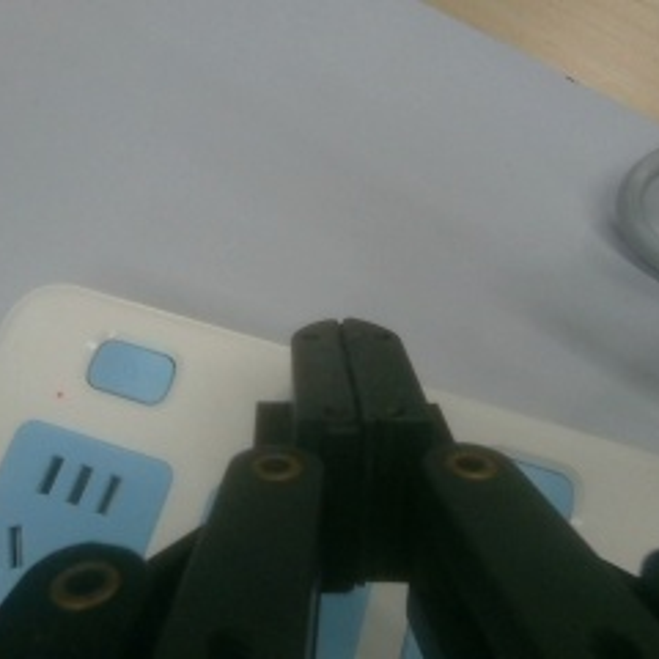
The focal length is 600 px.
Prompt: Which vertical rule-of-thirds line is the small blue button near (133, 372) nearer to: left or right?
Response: Left

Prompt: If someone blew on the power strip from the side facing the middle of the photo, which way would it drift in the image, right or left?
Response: Left

